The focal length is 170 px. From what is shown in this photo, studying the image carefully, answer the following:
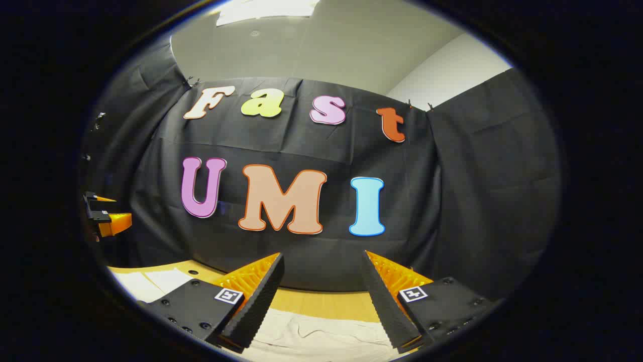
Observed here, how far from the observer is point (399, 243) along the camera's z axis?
67.5 cm

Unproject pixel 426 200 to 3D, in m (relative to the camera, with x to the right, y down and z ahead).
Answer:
(0.590, 0.100, 0.772)

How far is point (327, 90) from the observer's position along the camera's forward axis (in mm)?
869

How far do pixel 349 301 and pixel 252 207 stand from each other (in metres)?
0.658

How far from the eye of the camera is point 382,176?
76.5cm

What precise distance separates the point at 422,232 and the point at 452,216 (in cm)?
22.5

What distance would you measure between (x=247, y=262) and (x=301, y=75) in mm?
2703

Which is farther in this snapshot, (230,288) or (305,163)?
(305,163)

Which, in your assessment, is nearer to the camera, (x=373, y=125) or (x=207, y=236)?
(x=207, y=236)

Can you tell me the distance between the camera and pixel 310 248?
0.650 metres

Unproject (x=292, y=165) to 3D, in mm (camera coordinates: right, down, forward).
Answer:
(-136, -102, 725)

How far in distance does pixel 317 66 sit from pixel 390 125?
1.882 m

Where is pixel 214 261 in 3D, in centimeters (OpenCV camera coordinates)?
(-54.7, 43.7, 59.7)

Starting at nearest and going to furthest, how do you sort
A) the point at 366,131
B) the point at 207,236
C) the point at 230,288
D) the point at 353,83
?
the point at 230,288 < the point at 207,236 < the point at 366,131 < the point at 353,83

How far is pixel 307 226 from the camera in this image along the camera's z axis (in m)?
0.668

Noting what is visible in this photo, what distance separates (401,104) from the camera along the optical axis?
91.6 centimetres

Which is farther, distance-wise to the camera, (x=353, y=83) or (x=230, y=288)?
(x=353, y=83)

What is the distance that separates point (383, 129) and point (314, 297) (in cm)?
104.4

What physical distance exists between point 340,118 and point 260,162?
497 millimetres

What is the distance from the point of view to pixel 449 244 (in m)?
0.621

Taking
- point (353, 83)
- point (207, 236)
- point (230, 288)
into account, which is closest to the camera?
point (230, 288)

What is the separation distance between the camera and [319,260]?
0.638 m

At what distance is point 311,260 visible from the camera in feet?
2.087
